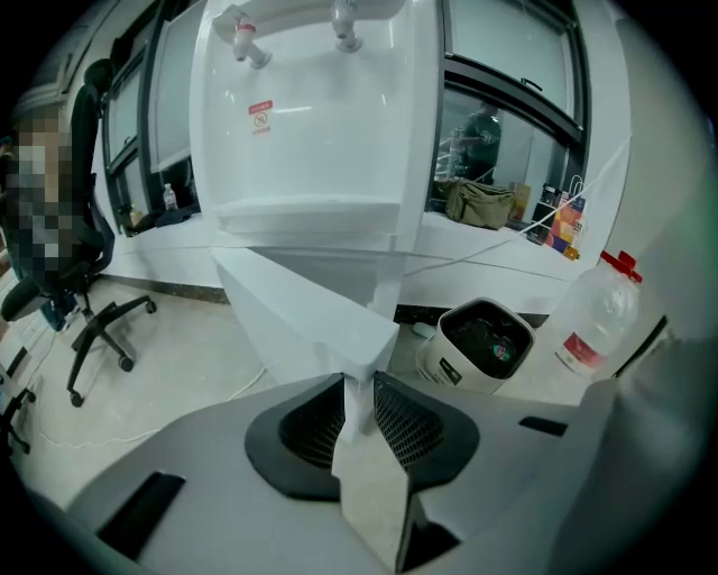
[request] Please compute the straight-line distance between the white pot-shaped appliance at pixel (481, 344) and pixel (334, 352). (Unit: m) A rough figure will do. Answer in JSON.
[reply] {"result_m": 0.47}
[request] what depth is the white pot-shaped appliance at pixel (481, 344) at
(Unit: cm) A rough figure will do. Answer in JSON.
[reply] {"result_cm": 39}
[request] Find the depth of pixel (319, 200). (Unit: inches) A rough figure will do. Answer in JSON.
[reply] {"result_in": 6}
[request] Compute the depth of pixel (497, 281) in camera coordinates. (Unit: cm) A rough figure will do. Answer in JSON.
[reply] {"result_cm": 51}
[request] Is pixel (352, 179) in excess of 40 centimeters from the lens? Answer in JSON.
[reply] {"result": false}
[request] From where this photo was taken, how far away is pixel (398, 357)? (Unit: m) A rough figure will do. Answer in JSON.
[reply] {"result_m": 0.52}
